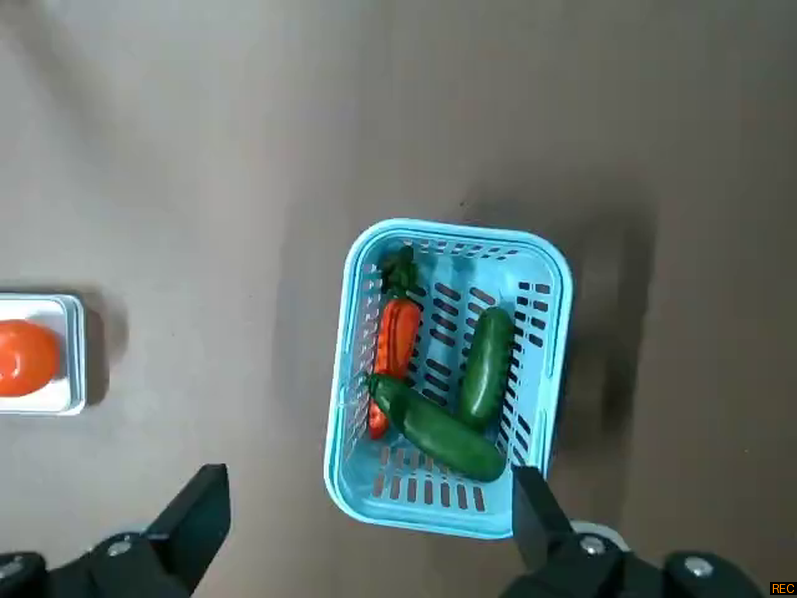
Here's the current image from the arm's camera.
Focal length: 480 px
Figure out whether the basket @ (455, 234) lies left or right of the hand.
right
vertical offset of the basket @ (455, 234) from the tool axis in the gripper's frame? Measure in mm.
up 81
